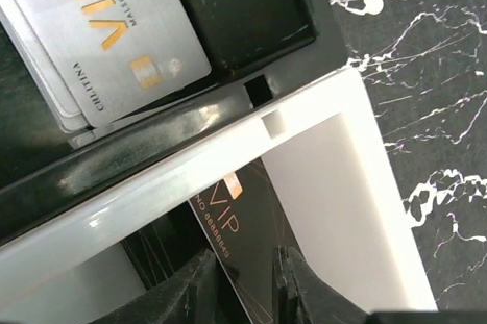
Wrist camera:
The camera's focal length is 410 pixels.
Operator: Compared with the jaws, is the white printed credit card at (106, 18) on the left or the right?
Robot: left
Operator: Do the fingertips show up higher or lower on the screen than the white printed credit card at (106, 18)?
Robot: lower
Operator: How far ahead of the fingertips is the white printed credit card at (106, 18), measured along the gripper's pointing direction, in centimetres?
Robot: 6.2
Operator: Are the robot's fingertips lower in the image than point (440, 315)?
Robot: no
